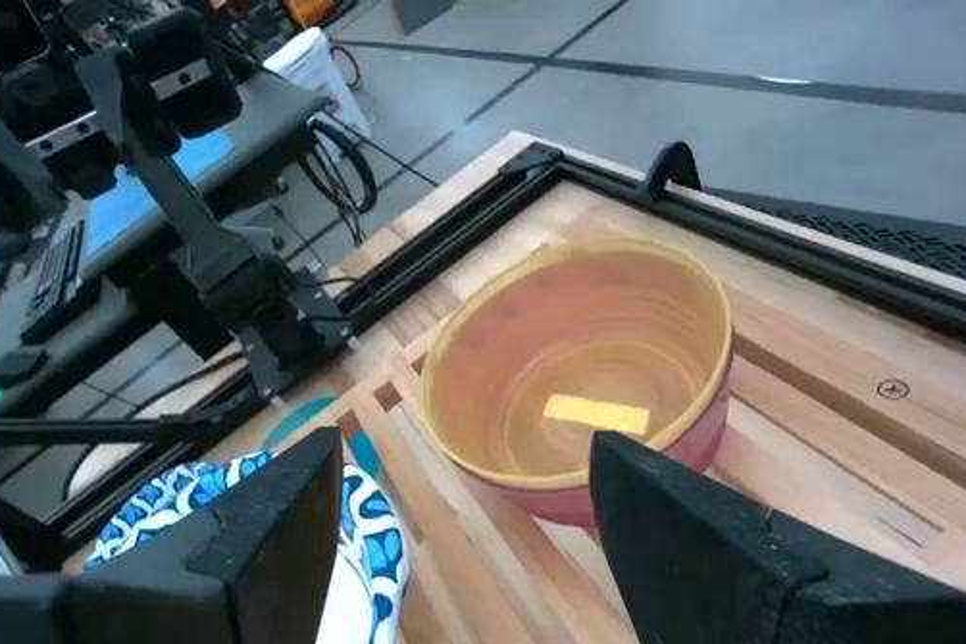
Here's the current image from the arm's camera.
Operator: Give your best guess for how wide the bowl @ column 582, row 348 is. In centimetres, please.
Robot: Roughly 11.4 centimeters
